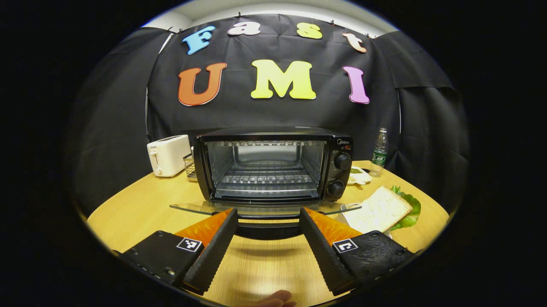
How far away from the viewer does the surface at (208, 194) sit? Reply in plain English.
Looking through the camera, the surface at (208, 194) is about 11.8 in away.
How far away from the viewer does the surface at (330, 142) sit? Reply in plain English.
Looking through the camera, the surface at (330, 142) is about 10.1 in away.
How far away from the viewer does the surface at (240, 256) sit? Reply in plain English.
Looking through the camera, the surface at (240, 256) is about 6.7 in away.
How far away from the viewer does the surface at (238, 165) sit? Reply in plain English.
Looking through the camera, the surface at (238, 165) is about 19.0 in away.
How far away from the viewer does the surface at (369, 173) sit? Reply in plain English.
Looking through the camera, the surface at (369, 173) is about 18.5 in away.
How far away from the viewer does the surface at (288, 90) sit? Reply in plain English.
Looking through the camera, the surface at (288, 90) is about 25.0 in away.
